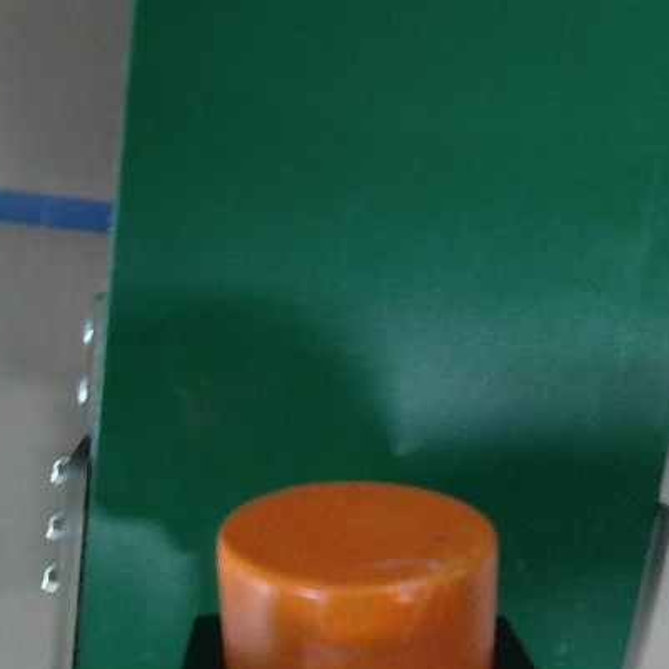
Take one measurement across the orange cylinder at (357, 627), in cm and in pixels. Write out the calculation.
Actual size: about 4.5 cm
Endpoints: (222, 627), (492, 627)
Size in the image = 492 - 222 = 270 px
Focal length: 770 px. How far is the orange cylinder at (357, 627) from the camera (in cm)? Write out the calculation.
Depth = focal length * actual size / size in the image = 770 * 4.5 / 270 = 12.8 cm
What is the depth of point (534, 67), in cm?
18.3
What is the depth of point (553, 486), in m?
0.203
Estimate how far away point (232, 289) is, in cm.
18.4
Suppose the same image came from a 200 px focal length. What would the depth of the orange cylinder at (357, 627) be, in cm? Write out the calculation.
Depth = focal length * actual size / size in the image = 200 * 4.5 / 270 = 3.3 cm
